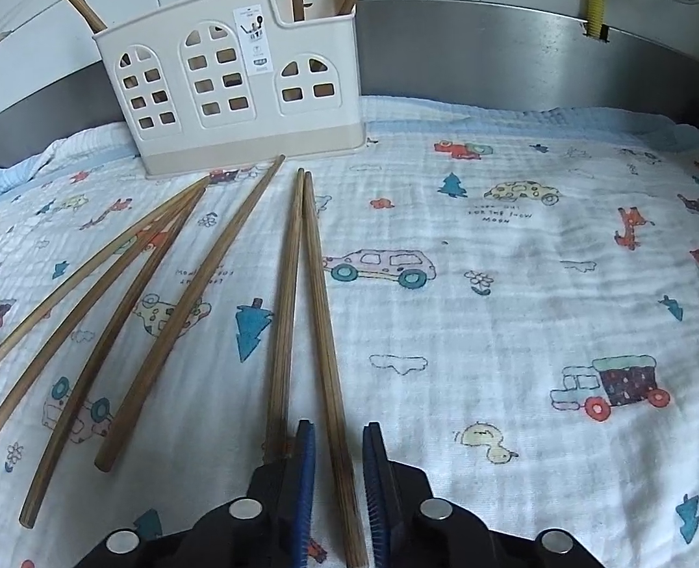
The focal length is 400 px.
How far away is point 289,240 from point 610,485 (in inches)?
7.25

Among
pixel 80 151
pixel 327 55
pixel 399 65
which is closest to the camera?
pixel 327 55

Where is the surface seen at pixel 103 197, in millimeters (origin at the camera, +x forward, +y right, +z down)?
(300, -214, -83)

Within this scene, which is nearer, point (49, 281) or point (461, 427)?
point (461, 427)

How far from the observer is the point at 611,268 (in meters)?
0.181

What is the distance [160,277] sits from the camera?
0.205 m

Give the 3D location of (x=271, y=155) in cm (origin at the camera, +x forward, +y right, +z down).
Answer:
(29.0, -5.8, -9.8)

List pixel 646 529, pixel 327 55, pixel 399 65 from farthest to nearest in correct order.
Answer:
pixel 399 65 > pixel 327 55 > pixel 646 529

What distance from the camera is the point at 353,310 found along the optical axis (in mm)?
174

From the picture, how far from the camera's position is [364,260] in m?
0.198

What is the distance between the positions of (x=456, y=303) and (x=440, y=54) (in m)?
0.290

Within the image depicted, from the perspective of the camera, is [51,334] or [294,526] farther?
[51,334]

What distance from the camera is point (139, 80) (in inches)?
9.67

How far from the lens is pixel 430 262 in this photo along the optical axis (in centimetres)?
19.3

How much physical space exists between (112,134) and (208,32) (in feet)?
0.774

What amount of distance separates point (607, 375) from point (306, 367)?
0.124m

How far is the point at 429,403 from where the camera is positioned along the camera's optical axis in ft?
0.450

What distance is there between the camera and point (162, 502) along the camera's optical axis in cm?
11.4

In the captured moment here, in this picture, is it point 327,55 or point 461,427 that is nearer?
point 461,427

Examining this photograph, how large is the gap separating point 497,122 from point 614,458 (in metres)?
0.305

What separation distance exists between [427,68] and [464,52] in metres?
0.041

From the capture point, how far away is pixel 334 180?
0.261 meters

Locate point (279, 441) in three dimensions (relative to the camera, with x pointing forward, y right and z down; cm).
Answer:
(13.0, -2.4, 5.4)
